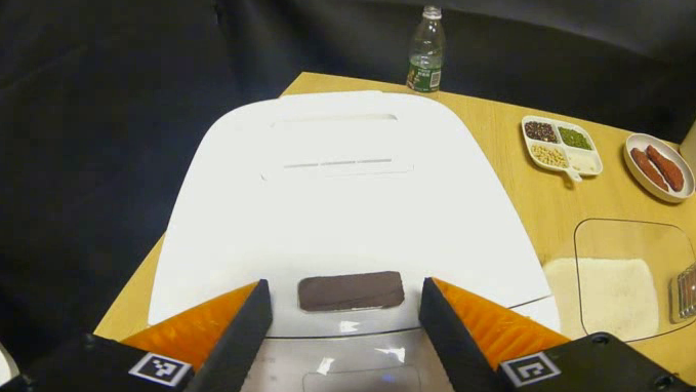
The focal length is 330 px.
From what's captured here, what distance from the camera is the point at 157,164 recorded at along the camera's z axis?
669mm

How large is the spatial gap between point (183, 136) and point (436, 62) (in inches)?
23.09

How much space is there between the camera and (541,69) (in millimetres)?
543

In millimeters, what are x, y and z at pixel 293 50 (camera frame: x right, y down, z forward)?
(-123, -360, 650)

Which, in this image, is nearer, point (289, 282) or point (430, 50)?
point (289, 282)

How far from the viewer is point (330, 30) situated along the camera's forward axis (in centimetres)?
58.6

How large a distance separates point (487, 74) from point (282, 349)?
2.158 ft

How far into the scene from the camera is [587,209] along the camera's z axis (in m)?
0.371

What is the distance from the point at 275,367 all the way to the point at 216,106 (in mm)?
733

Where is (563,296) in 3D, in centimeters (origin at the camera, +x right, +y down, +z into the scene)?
(22.4, 13.1, 27.9)

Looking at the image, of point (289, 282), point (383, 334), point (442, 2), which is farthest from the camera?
point (442, 2)

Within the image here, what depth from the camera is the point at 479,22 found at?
1.663 feet

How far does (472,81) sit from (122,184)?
0.810 meters

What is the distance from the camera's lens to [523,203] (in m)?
0.395

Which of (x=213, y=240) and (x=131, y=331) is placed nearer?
(x=213, y=240)

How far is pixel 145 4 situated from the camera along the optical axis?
436mm

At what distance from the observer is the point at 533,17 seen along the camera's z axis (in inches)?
18.35

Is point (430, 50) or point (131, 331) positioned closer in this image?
point (131, 331)

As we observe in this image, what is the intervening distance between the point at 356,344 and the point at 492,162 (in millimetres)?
402

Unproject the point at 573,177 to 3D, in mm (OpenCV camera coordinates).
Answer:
(333, -18, 401)

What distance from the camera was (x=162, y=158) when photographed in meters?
0.672

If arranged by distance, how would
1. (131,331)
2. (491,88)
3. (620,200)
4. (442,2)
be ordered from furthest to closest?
(491,88) > (442,2) > (620,200) > (131,331)

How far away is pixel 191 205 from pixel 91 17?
1.736 ft
